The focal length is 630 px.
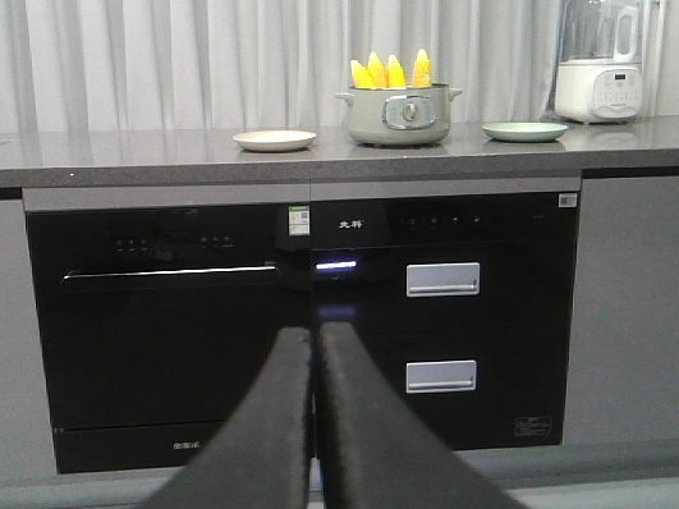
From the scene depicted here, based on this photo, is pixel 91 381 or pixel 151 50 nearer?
pixel 91 381

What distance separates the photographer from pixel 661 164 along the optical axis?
1.366 m

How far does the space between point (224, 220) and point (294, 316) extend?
0.262 meters

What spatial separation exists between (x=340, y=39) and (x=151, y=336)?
1001mm

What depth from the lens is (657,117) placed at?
1923 mm

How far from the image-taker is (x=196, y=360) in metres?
1.388

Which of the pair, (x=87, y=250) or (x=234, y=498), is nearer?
(x=234, y=498)

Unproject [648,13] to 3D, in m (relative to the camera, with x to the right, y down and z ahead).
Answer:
(0.910, -0.711, 1.872)

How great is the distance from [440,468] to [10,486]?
1.628 meters

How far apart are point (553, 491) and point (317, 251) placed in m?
0.810

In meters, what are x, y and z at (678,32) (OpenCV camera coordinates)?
(1.010, -0.664, 1.905)

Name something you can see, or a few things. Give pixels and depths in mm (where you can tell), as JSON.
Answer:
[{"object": "grey-green pot", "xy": [395, 115], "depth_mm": 1366}, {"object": "pale green plate", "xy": [524, 131], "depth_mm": 1455}, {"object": "counter", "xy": [329, 159], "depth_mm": 1305}, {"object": "cream plate", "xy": [274, 140]}]

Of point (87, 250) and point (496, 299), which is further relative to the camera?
point (496, 299)

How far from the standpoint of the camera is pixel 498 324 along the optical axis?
1455 mm

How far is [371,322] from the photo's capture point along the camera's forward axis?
1419mm

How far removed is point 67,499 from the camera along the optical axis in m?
1.464

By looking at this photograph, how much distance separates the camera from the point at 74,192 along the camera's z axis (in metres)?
1.253

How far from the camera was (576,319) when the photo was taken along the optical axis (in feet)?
4.813
